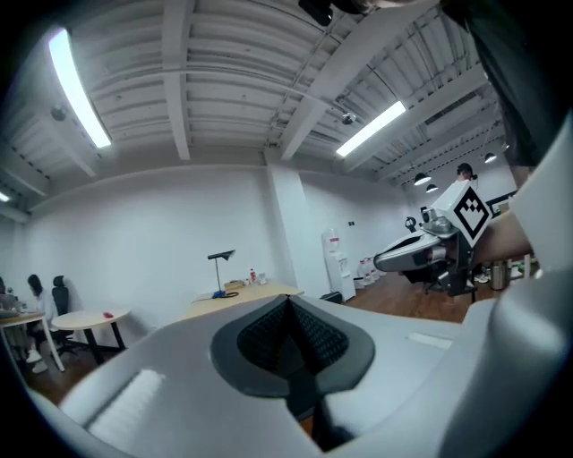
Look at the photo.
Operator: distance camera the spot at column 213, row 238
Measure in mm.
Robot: about 1823 mm
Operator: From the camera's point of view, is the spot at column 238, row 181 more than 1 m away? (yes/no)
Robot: yes
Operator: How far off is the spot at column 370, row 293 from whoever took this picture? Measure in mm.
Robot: about 2098 mm
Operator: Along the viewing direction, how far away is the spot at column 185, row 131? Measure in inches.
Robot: about 51.4 in
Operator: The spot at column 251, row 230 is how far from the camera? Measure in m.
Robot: about 2.085 m
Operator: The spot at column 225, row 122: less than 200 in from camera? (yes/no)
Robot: yes
